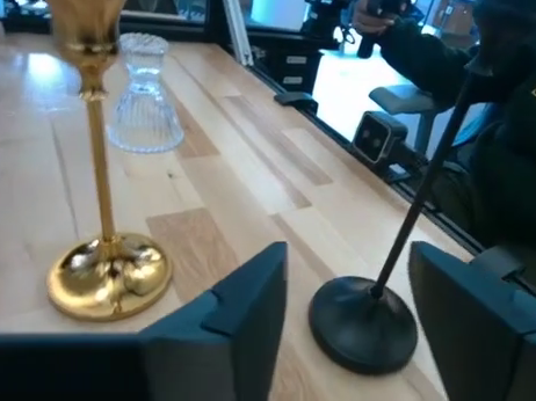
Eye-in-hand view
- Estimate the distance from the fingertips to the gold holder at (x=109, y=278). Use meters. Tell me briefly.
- About 0.167 m from the gold holder.
